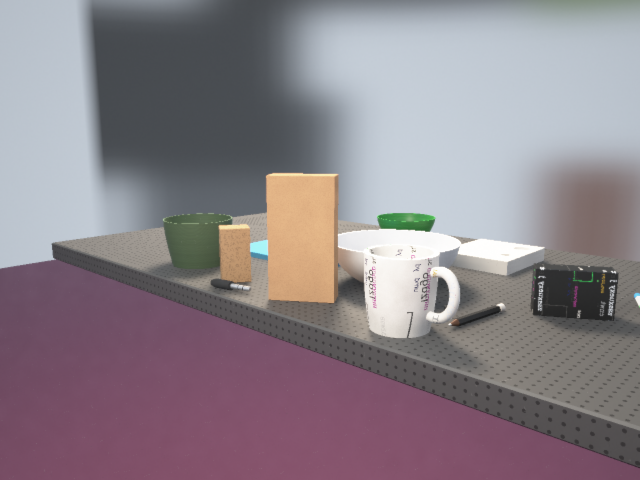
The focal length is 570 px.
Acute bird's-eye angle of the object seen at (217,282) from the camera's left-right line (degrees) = 32
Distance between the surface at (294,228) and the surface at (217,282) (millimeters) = 138
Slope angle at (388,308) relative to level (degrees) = 84
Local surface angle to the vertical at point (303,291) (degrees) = 0
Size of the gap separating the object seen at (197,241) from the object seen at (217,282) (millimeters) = 96
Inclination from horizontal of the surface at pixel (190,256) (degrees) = 78
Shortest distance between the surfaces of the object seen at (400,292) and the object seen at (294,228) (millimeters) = 66
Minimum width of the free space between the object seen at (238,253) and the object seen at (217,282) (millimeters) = 13
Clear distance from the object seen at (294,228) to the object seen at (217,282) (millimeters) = 29
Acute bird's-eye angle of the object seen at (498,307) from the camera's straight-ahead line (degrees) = 51
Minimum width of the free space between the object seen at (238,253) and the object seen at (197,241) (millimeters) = 52
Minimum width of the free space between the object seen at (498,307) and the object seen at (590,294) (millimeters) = 28
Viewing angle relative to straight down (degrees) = 79
